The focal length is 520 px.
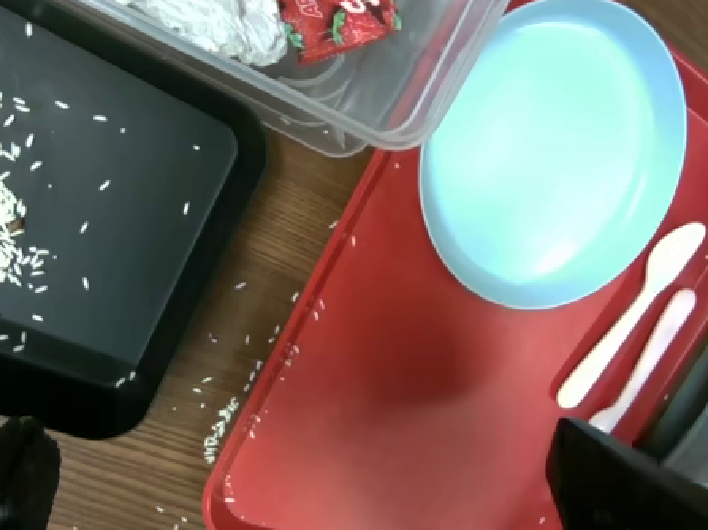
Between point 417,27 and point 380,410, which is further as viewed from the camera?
point 380,410

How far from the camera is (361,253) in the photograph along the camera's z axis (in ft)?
1.027

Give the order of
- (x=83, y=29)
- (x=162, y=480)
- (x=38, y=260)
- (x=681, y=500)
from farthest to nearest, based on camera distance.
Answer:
(x=162, y=480)
(x=38, y=260)
(x=83, y=29)
(x=681, y=500)

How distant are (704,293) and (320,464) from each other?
309mm

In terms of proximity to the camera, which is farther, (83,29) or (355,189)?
(355,189)

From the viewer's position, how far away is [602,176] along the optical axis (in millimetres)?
351

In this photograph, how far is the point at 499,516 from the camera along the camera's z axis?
411 millimetres

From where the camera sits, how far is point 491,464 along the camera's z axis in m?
0.393

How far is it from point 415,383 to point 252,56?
240 mm

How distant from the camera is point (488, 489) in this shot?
39.9cm

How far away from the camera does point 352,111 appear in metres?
0.282

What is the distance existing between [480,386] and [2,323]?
0.302 metres

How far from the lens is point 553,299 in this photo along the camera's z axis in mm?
350

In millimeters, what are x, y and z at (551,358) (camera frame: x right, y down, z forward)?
(140, 67, 383)

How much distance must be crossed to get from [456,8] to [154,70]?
0.160 m

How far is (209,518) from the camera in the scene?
320 mm

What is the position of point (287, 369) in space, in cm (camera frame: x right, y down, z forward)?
(-4.2, 6.5, 31.8)

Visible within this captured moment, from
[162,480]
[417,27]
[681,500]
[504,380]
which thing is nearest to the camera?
[681,500]

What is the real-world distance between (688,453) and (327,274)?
30.8cm

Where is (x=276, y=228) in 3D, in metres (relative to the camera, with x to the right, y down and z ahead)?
(-0.045, -0.021, 0.293)

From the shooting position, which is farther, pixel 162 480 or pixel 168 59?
pixel 162 480

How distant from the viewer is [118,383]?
285 mm

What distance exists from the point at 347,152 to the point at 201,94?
86 mm
